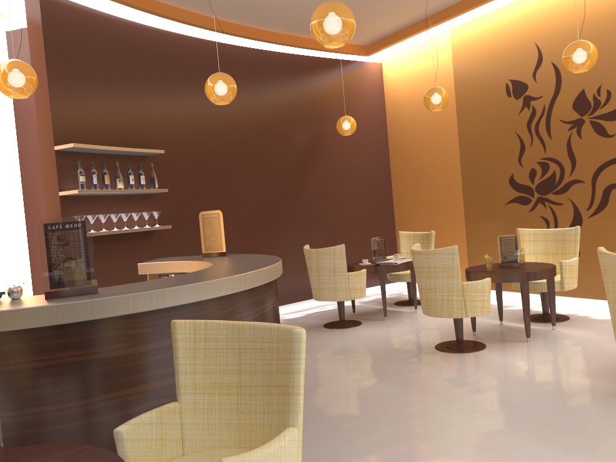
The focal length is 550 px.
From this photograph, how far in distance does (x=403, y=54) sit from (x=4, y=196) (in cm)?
615

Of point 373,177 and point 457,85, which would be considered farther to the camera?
point 373,177

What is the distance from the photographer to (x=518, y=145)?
727 centimetres

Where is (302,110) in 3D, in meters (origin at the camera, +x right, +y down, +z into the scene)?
(-0.08, -1.82, 8.38)

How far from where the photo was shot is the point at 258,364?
2.32 metres

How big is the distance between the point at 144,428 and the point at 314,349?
3.66 metres

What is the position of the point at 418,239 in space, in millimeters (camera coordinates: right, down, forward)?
(1621, 128, 8136)

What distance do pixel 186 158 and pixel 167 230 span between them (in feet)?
3.16

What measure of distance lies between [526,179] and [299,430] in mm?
6115

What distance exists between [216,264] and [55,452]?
2246 millimetres

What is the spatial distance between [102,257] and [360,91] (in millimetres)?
5099

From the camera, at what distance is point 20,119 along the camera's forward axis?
20.9ft

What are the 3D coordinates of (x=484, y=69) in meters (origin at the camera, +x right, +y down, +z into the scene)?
(2.41, -2.21, 7.60)

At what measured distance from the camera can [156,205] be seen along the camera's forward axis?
654 centimetres

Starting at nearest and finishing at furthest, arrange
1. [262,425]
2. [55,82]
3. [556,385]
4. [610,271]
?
[262,425] < [610,271] < [556,385] < [55,82]

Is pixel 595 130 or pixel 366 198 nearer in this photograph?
pixel 595 130

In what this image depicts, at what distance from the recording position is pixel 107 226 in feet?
19.4

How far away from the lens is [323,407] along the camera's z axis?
160 inches

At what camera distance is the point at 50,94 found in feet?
17.6

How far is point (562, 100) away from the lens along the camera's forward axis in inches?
264

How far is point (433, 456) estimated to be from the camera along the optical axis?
3.13 m

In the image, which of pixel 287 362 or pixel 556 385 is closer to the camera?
pixel 287 362

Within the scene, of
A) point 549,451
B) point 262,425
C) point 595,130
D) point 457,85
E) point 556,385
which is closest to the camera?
point 262,425
